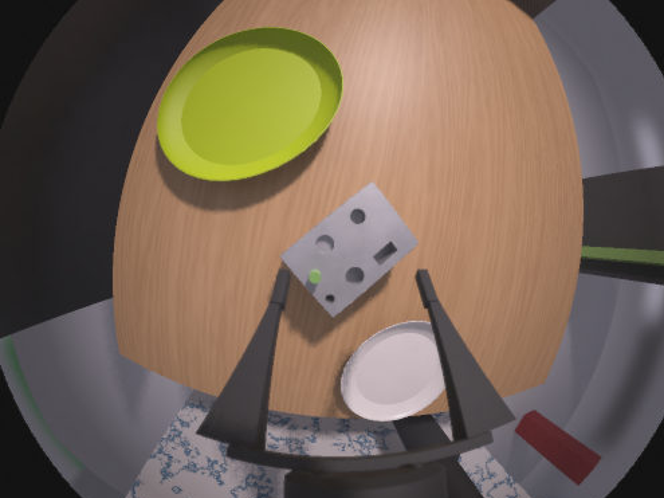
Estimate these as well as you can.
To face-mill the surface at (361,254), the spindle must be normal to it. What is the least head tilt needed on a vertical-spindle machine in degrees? 0
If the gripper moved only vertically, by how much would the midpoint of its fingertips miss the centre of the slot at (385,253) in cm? 4
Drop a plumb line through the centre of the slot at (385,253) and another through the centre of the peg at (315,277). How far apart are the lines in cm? 6
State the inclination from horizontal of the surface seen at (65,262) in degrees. 90
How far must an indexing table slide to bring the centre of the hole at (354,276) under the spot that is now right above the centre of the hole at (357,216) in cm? 5
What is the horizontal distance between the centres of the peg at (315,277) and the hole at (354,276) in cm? 3
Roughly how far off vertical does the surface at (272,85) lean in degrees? 90
